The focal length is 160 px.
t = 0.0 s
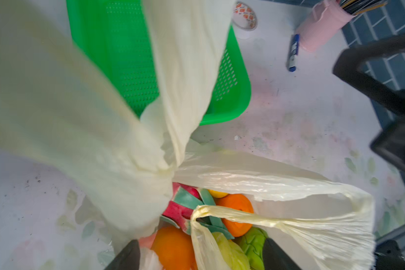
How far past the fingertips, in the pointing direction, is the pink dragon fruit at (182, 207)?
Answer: 130 mm
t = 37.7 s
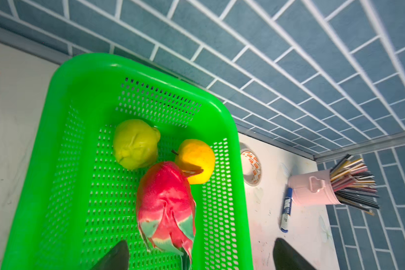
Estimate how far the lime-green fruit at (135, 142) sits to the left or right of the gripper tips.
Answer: left: 87 mm
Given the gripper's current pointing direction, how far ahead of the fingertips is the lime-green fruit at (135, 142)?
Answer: 150 mm
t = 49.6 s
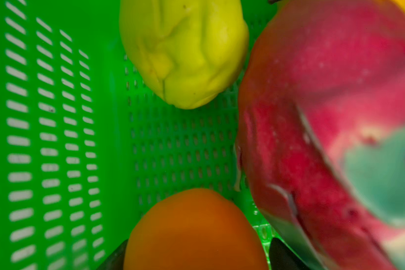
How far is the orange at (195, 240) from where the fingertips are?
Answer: 29 mm
